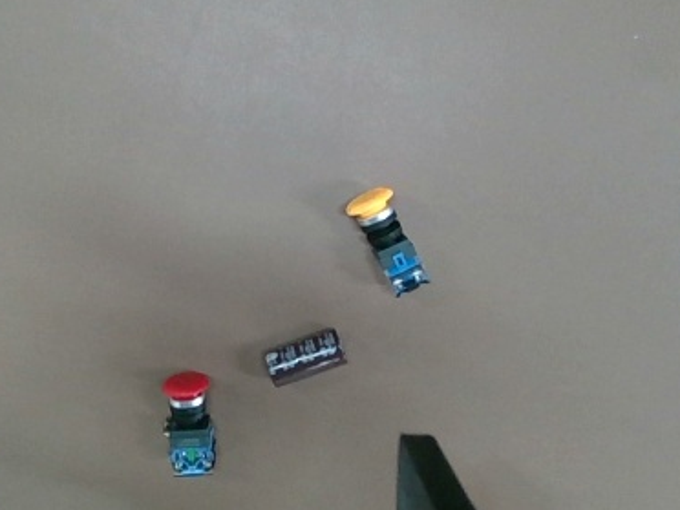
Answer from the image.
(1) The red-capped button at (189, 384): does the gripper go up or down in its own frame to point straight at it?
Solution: To aim directly at the red-capped button at (189, 384), the end effector must shift, in its own frame, down.
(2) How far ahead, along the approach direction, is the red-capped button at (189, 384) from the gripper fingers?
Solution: 39.2 cm from the fingertips.
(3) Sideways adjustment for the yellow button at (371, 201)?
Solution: About 11.0 cm right, I think.
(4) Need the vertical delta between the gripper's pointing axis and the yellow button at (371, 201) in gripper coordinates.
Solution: Approximately 1.1 cm up.
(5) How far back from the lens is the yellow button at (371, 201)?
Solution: The camera is 53.3 cm from the yellow button at (371, 201).
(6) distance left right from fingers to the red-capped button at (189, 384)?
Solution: 3.0 cm left to line up with the red-capped button at (189, 384).
